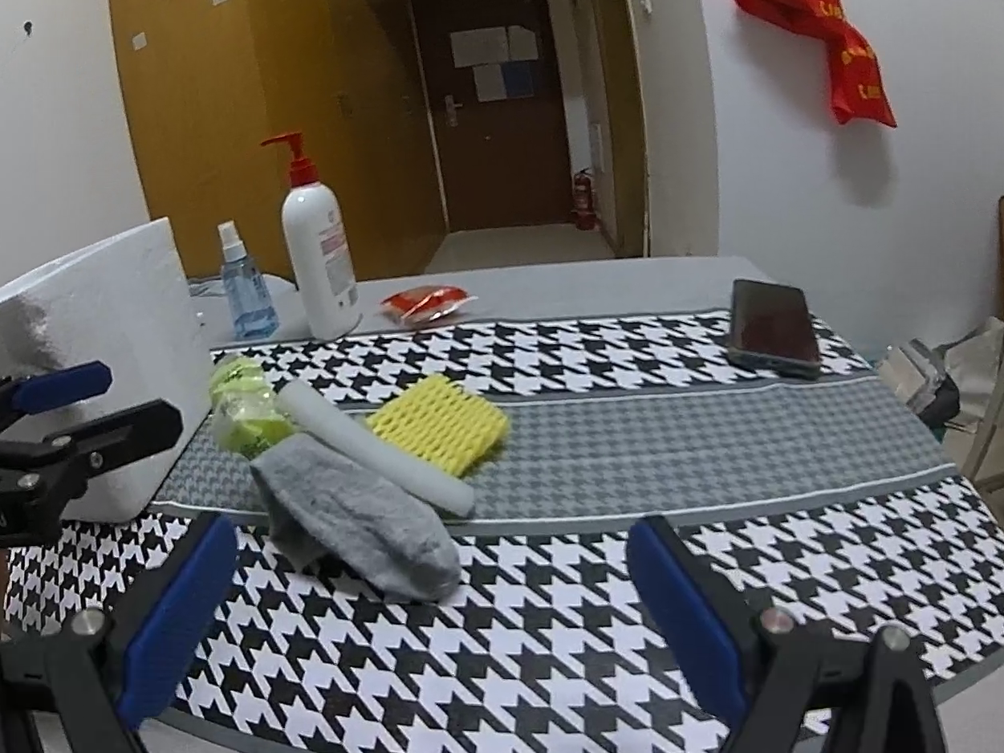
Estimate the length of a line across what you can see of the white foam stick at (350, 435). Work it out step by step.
Real span ~ 10.9 cm
Edges: (280, 391), (469, 510)
Span in the image = sqrt((469 - 280)**2 + (510 - 391)**2) = 223 px
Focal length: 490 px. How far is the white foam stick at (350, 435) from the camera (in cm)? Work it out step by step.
Distance from the camera = focal length * real span / span in the image = 490 * 10.9 / 223 = 24.0 cm
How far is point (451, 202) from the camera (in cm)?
384.4
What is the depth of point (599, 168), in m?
3.08
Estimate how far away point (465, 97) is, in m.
3.38
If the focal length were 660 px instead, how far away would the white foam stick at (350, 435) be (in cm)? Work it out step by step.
Distance from the camera = focal length * real span / span in the image = 660 * 10.9 / 223 = 32.3 cm
